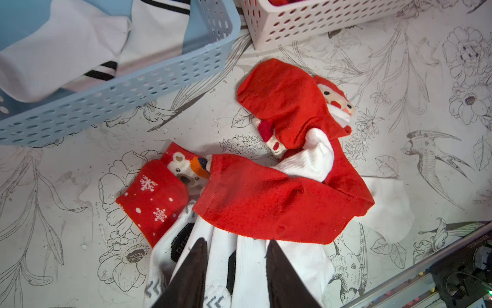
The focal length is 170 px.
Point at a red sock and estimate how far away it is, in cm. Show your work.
Pixel: (152, 202)
Opposite edges: (134, 222), (174, 176)
Apparent size = √((174 - 134)² + (222 - 176)²) = 61 px
Real size ≈ 7.2 cm
Depth = focal length · real size / apparent size = 170 · 7.2 / 61 = 20.1 cm
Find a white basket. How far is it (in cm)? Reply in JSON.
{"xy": [286, 23], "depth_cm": 22.0}
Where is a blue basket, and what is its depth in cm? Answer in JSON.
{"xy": [34, 123], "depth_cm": 16.7}
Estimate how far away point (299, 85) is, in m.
0.22
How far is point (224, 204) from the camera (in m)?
0.19
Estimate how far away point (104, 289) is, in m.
0.22
